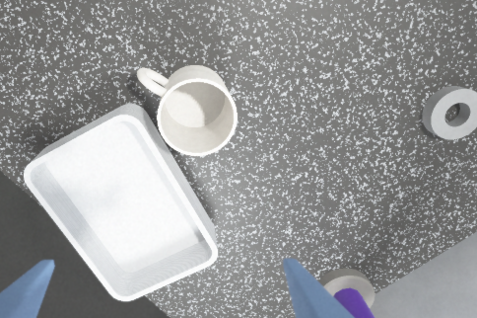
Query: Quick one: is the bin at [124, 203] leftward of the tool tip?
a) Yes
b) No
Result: a)
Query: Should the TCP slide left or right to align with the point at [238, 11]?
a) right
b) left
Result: a)
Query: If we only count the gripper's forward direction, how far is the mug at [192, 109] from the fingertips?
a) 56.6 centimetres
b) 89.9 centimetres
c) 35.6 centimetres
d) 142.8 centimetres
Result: c)
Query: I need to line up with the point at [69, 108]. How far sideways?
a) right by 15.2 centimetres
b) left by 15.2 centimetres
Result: b)
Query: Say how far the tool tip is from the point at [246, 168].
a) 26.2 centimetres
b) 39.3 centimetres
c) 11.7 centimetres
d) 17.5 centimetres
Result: b)
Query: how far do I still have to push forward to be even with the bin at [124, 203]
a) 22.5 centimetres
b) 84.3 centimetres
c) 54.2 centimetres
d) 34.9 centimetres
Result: d)
